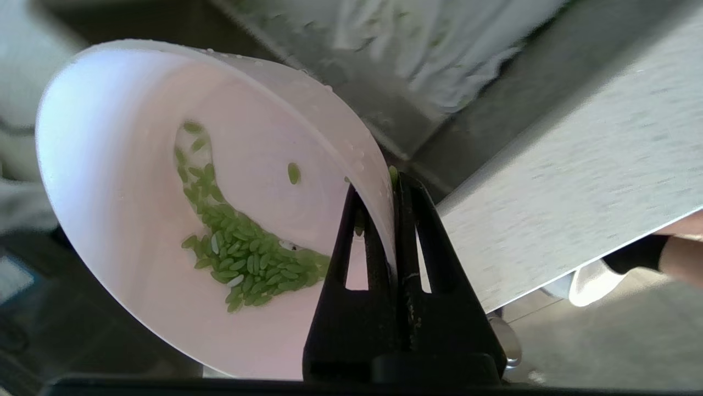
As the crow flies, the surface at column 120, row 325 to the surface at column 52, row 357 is 3 in.
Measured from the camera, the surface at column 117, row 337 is 18 in away.
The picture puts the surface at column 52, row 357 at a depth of 16 in.
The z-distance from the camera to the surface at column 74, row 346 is 16 in.
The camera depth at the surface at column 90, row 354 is 17 in.
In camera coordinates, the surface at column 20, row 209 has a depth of 18 in.
